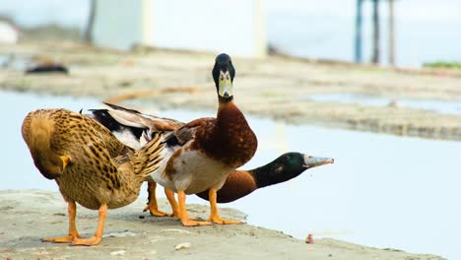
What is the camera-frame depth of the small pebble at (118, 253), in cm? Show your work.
Opposite edges: (110, 253), (125, 252)
Physical size across the line of sight: about 8.6 cm
Apparent size = sqrt((125 - 110)^2 + (253 - 252)^2) = 15 px
Focal length: about 2440 px
Depth = focal length * physical size / apparent size = 2440 * 8.6 / 15 = 1398.9 cm
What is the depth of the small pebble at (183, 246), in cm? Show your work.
Opposite edges: (174, 247), (190, 244)
Physical size across the line of sight: about 9.3 cm
Apparent size = sqrt((190 - 174)^2 + (247 - 244)^2) = 16 px
Depth = focal length * physical size / apparent size = 2440 * 9.3 / 16 = 1418.2 cm
